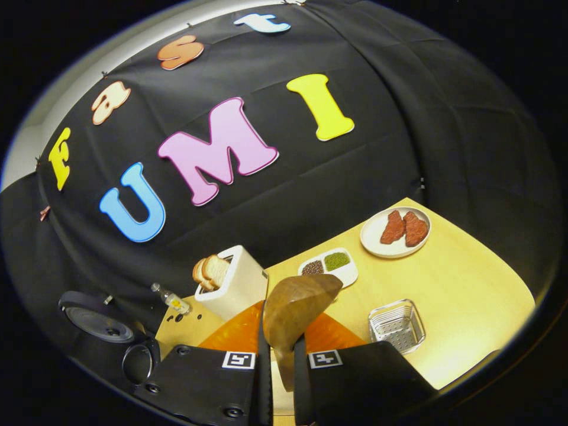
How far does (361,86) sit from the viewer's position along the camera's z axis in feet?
1.93

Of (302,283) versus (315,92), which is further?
(315,92)

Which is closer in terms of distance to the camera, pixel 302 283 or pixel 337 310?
pixel 302 283

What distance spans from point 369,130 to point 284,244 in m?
0.64

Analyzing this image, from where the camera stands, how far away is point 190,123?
1.778 ft

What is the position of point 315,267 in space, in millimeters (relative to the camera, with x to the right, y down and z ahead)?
(93, 178, 530)

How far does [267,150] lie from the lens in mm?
624

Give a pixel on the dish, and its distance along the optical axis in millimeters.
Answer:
[329,265], 505 millimeters

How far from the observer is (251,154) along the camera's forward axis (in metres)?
0.62

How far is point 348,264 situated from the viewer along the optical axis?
46.9 cm

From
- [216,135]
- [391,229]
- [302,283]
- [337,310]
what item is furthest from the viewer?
[216,135]

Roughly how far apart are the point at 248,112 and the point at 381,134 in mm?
547

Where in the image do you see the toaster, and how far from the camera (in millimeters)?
[230,281], 412 millimeters

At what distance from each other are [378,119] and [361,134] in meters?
0.14

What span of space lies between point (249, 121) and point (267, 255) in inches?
23.02

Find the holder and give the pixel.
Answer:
(396, 325)

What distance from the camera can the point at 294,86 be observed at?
564 mm

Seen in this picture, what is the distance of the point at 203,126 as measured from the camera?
21.83 inches

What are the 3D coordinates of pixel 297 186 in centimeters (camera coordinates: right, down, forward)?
(5.1, -11.1, 68.3)

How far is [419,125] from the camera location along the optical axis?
58.0 centimetres

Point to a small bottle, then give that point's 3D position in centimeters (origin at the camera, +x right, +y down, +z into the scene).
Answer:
(171, 298), at (-42.3, 36.5, 55.9)
